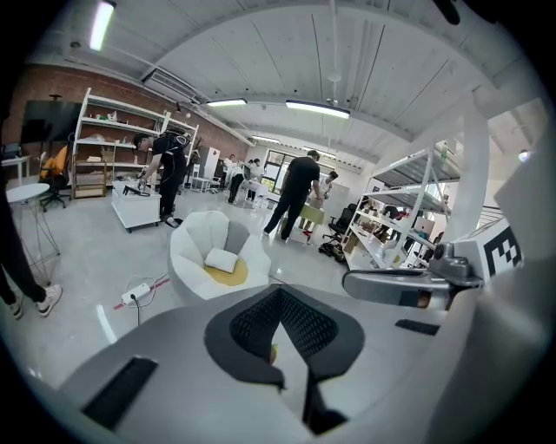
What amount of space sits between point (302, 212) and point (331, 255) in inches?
40.57

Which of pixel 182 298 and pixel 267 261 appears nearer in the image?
pixel 182 298

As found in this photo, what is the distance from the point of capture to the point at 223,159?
5067 mm

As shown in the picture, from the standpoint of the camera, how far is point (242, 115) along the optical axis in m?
3.638

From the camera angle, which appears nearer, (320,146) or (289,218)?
(289,218)

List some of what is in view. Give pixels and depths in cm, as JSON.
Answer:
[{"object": "pillow", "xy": [221, 259], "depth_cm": 95.1}]

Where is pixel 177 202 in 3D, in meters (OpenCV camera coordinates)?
(-2.209, -0.426, 2.450)

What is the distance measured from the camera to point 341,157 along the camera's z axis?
473.2 centimetres

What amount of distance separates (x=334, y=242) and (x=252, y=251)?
2679 millimetres

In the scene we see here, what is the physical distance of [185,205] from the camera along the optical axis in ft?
8.166

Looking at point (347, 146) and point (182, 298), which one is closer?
point (182, 298)

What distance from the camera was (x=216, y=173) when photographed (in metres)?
4.657

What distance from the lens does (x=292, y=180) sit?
2.013m

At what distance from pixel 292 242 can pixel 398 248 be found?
5.938 feet

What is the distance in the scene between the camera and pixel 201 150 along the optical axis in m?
3.861

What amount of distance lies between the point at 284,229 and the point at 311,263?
0.802 m

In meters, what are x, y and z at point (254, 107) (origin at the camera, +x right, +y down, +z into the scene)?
(-0.658, -3.225, 2.949)

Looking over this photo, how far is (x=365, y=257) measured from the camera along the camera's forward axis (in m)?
1.930
